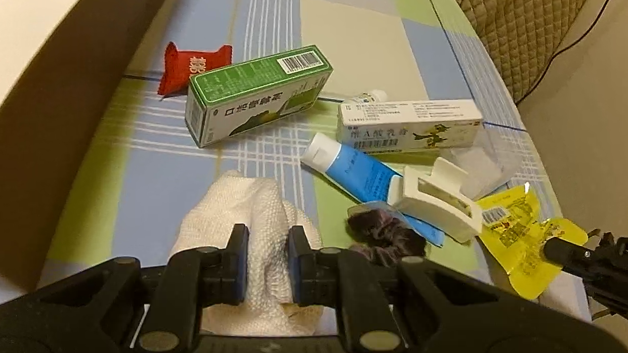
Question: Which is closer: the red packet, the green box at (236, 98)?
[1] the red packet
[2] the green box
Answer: [2] the green box

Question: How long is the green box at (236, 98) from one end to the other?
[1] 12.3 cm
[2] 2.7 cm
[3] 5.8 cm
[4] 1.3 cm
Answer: [1] 12.3 cm

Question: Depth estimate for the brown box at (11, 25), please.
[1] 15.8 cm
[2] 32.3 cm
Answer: [2] 32.3 cm

